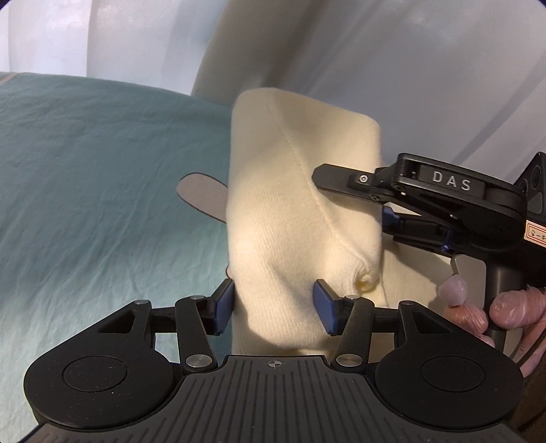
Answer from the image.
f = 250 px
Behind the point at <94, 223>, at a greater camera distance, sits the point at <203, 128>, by 10.5cm.
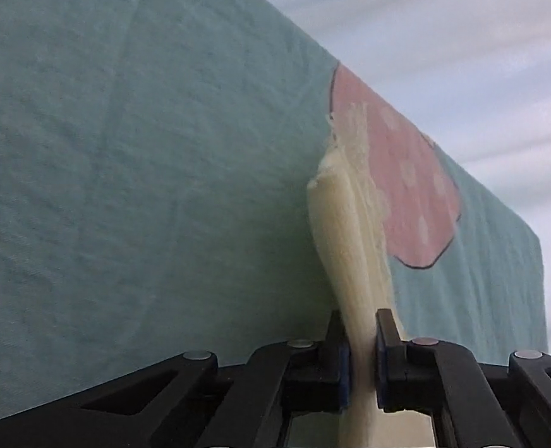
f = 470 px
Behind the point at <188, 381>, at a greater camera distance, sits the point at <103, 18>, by 5.5cm.
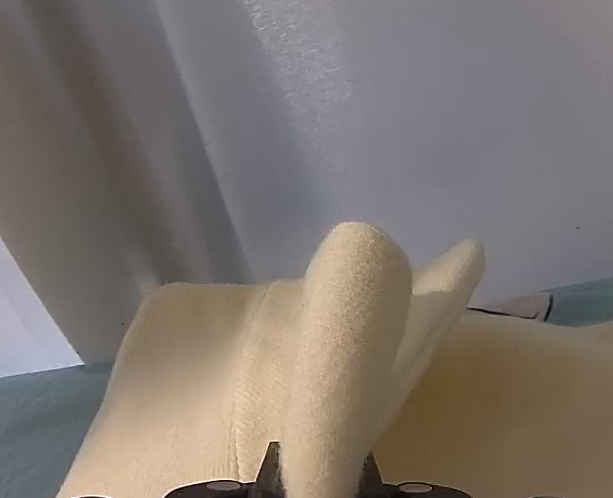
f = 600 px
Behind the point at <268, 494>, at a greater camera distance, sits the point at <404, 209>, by 30.3cm.
